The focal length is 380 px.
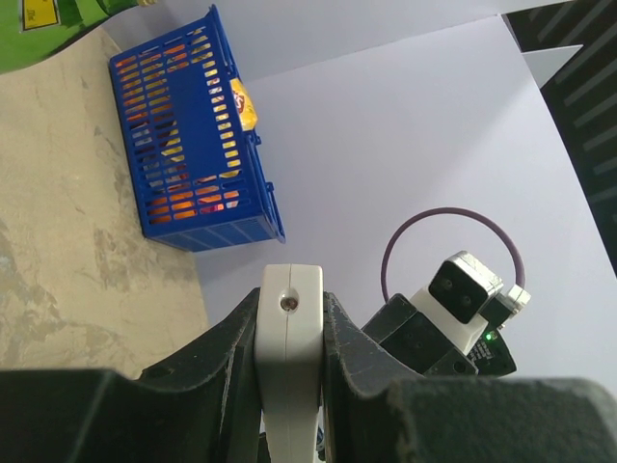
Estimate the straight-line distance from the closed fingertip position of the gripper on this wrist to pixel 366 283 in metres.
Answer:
0.712

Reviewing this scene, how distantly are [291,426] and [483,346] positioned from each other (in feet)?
0.810

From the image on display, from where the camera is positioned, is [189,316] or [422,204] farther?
[422,204]

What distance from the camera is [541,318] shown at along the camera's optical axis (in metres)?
0.800

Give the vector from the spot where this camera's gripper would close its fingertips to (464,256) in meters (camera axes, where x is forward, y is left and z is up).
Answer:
(0.139, -0.123, 0.008)

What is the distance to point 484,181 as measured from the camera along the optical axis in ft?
2.868

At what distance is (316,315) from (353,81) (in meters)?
0.940

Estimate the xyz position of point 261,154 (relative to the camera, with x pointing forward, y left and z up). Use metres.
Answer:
(0.917, 0.129, 0.194)

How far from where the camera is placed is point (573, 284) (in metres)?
0.809

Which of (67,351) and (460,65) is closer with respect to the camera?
(67,351)

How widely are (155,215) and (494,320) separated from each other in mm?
511

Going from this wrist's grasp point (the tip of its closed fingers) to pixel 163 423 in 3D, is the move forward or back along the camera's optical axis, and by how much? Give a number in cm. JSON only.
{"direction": "back", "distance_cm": 10.0}

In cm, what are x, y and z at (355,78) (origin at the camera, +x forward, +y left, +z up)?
(95.2, -10.3, 39.6)

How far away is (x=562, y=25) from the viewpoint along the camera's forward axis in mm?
2867

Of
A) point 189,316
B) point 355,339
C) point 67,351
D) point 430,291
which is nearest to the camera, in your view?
point 355,339

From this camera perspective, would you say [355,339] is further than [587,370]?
No

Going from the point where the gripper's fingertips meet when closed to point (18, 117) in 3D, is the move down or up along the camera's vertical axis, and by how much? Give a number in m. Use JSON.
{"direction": "up", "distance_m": 0.142}

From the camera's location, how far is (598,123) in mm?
2818

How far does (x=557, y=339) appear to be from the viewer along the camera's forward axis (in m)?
0.788

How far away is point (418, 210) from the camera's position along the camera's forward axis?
87.0 centimetres

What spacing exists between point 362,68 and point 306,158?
0.284m

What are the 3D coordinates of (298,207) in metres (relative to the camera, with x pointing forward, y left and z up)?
(0.886, 0.038, 0.063)

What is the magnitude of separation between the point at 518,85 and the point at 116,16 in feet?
2.938

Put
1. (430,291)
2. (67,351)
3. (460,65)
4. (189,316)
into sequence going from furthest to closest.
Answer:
(460,65) → (189,316) → (67,351) → (430,291)

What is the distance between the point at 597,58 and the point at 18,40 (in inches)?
140.16

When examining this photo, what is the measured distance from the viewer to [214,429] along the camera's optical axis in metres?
0.064

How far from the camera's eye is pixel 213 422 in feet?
0.207
